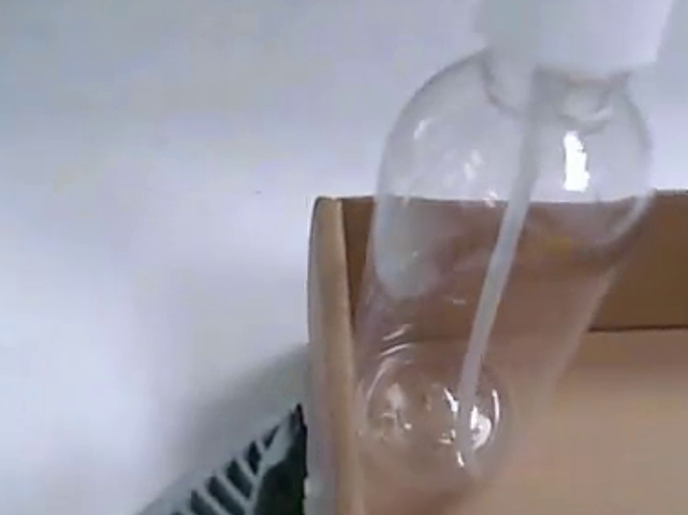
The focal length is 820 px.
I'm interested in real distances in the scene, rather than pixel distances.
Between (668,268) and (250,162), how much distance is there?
131mm

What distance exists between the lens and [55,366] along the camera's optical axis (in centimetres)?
21.3

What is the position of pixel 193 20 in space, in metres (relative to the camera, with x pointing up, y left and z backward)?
(0.089, 0.057, -0.318)

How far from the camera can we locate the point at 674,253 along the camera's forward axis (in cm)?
21.1

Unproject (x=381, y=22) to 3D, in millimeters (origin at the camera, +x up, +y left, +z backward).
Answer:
(91, -15, -323)

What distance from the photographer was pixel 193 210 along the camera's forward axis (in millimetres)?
251

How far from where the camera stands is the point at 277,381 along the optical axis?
0.21 metres

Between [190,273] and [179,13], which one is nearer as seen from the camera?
[190,273]

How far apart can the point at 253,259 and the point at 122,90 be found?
91mm

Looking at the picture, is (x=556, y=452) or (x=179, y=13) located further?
(x=179, y=13)

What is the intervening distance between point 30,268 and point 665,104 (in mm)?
228

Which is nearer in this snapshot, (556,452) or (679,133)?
(556,452)

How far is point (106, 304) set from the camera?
22.6 centimetres

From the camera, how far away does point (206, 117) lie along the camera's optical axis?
281mm

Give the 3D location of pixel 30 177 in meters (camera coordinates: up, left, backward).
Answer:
(0.024, 0.097, -0.259)

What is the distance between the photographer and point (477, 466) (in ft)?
0.65

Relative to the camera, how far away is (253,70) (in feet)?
0.98

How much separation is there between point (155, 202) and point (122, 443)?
0.08 meters

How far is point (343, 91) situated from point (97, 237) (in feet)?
0.34

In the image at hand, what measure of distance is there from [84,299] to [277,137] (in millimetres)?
86

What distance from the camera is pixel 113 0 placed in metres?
0.33
